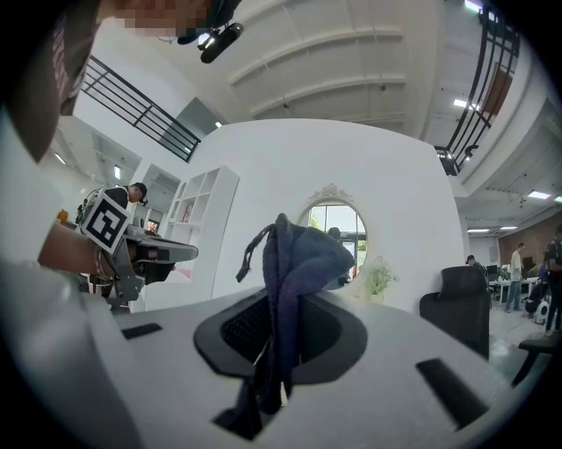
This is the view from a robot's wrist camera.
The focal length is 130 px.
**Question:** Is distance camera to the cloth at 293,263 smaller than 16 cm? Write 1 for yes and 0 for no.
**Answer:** 1

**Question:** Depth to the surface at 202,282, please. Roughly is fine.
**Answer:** 100 cm

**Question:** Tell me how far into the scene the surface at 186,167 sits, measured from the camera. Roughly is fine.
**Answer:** 262 cm

